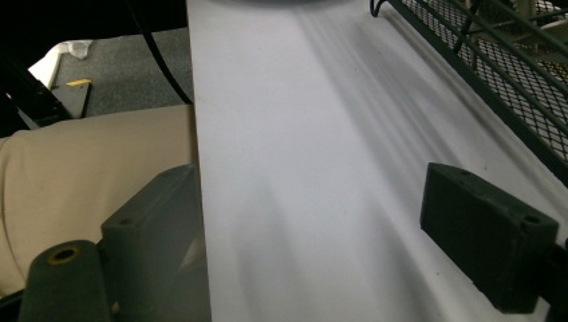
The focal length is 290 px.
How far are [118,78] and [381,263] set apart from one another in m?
1.50

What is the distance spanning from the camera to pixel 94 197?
0.747ft

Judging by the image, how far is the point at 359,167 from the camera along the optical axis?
0.14m

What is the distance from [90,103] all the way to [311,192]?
1401 mm

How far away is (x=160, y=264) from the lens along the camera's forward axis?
0.228ft

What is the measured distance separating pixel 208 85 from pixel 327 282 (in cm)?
13.4

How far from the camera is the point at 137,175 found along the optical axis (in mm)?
241

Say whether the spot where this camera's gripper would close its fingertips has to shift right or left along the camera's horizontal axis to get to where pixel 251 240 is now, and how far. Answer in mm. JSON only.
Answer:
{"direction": "left", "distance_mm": 22}

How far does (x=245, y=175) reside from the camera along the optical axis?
140mm

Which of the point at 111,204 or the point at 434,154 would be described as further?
the point at 111,204

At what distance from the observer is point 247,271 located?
0.11 m

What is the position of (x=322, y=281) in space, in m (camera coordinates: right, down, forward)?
(0.015, 0.045, 0.109)

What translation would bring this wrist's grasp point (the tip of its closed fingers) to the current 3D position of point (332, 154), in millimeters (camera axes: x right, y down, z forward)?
(15, -9, 30)

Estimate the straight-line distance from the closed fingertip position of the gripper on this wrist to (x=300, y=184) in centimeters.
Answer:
2.2

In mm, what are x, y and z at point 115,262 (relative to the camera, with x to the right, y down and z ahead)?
(-36, 22, 62)

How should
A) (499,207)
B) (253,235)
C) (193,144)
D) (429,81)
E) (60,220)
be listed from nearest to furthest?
(499,207)
(253,235)
(429,81)
(60,220)
(193,144)

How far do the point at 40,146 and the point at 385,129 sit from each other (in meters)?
0.28

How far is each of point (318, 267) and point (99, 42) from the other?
183.0cm

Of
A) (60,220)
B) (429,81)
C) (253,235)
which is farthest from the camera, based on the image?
(60,220)

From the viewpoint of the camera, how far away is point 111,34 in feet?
4.15

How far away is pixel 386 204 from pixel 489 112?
0.267ft

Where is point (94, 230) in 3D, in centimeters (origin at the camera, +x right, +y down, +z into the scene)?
(-14.3, 5.3, 21.9)

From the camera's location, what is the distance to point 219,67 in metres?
0.19

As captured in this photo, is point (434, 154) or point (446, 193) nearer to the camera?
point (446, 193)

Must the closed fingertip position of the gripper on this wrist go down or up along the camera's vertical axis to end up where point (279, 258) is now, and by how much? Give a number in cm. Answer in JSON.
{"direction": "down", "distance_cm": 3.2}

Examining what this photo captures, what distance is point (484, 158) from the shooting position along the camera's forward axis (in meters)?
0.13

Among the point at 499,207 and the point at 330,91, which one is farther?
the point at 330,91
